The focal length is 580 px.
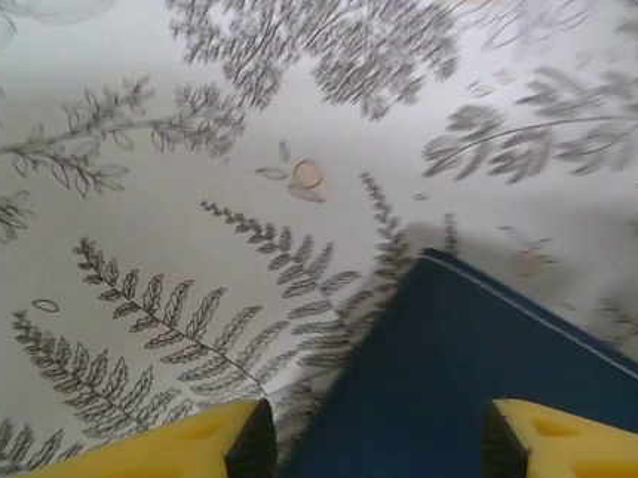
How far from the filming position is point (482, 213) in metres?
0.169

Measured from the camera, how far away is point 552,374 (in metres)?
0.134

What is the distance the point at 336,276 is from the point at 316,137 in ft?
0.122

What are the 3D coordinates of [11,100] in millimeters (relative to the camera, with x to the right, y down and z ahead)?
(-68, -31, 132)

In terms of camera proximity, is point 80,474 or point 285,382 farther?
point 285,382

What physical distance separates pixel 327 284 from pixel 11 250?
73 millimetres

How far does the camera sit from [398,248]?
16.0cm

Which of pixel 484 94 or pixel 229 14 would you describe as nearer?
pixel 229 14

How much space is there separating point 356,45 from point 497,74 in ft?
0.155

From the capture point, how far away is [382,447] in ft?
0.438

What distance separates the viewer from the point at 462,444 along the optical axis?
128 millimetres

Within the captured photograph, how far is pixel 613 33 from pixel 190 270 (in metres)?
0.162

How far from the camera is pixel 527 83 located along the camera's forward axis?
176 mm

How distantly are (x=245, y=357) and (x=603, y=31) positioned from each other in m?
0.159

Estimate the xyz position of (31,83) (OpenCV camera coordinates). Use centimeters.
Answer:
(-6.4, -3.5, 13.3)

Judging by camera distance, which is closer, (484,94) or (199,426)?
(199,426)

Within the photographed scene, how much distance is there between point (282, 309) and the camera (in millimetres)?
149

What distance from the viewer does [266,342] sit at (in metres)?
0.147

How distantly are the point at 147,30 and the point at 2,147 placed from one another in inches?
1.67

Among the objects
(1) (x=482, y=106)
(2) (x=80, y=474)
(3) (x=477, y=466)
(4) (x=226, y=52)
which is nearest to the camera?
(2) (x=80, y=474)

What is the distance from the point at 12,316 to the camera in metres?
0.130

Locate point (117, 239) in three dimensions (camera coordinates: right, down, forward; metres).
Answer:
(-0.046, 0.000, 0.137)

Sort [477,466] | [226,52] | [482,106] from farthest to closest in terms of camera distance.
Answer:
[482,106] → [226,52] → [477,466]
